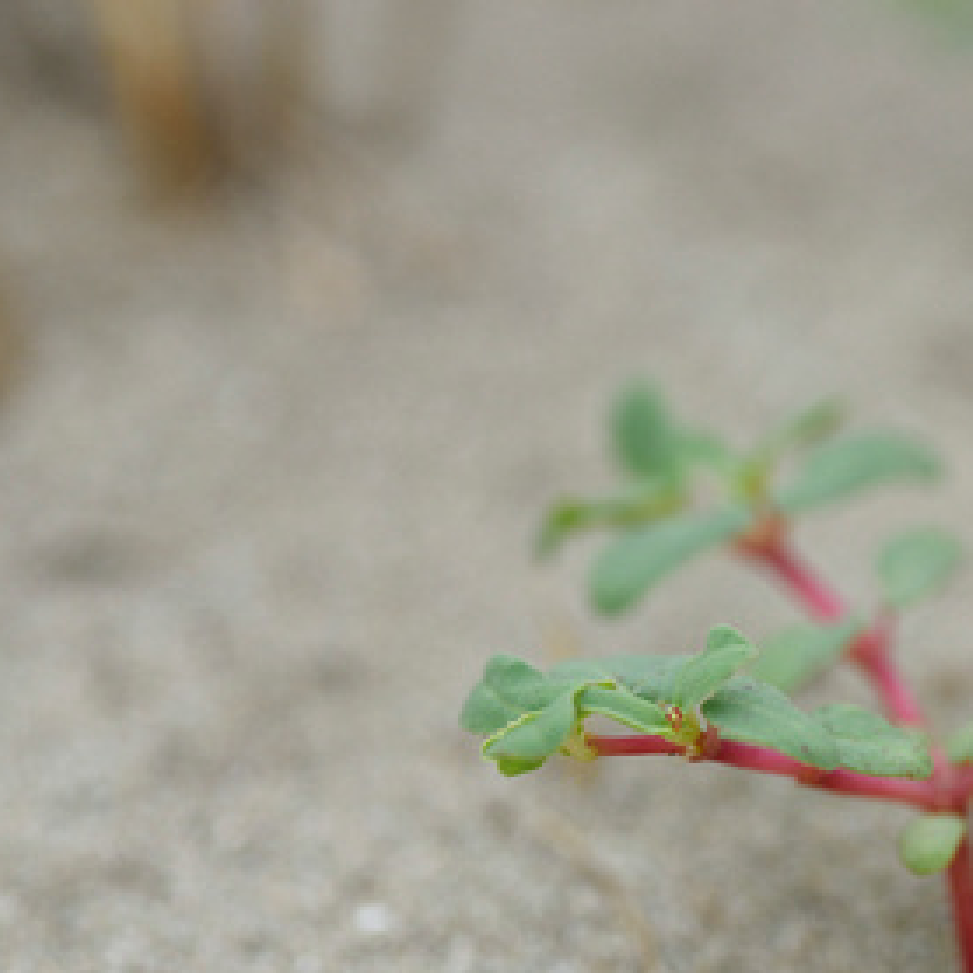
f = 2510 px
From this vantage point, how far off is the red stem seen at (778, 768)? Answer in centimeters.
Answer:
13.5 cm
